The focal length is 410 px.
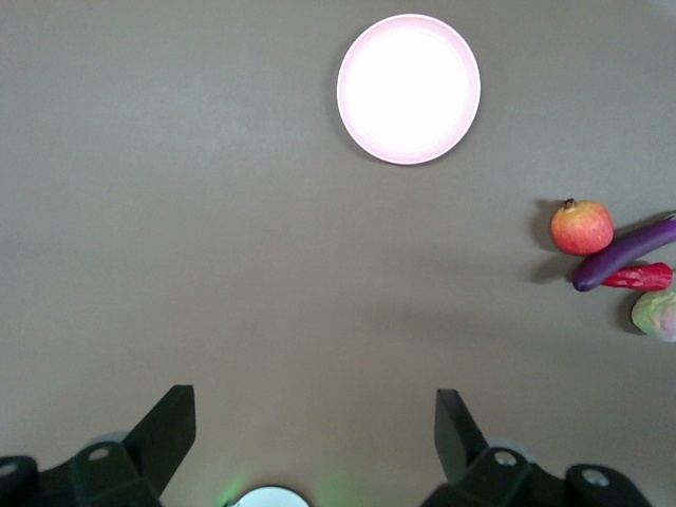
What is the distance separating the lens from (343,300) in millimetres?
644

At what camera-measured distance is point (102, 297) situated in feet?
2.115

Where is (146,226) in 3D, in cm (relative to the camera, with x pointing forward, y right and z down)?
(62.5, -29.9, -4.8)

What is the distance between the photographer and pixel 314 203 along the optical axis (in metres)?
0.617

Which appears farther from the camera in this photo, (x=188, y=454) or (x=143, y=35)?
(x=188, y=454)

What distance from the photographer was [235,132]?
1.968ft

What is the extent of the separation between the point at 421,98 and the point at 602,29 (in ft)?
0.894

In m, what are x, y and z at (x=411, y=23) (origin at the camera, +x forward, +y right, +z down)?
(0.554, 0.096, -0.320)

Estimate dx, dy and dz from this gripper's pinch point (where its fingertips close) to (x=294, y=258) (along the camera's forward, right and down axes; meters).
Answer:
(0.468, -0.062, -0.062)

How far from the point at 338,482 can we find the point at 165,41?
74.6cm

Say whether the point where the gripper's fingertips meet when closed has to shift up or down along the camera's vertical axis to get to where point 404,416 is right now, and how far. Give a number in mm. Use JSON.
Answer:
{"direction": "down", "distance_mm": 201}

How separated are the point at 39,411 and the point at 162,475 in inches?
29.14

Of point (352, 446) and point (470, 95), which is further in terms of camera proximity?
point (352, 446)

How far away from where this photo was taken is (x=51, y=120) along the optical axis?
597 mm

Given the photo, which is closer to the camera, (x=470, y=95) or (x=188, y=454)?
(x=470, y=95)

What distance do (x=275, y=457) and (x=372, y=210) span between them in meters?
0.447

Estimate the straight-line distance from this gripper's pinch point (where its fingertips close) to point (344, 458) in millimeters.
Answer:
597

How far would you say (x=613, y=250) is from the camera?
1.904 ft

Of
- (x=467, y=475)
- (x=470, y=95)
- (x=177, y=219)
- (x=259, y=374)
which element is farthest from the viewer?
(x=259, y=374)

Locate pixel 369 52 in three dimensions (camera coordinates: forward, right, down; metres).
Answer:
(0.569, 0.039, -0.287)

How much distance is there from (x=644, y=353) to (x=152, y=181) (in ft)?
2.703

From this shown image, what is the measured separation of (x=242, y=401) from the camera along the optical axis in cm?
67.5

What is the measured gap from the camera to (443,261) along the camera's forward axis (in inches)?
24.90

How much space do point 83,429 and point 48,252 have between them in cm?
30.2

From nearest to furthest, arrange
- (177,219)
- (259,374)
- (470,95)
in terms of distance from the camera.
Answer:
(470,95) → (177,219) → (259,374)

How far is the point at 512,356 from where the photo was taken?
66.0cm

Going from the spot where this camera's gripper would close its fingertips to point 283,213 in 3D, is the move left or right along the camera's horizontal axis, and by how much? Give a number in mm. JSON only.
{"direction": "left", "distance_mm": 77}
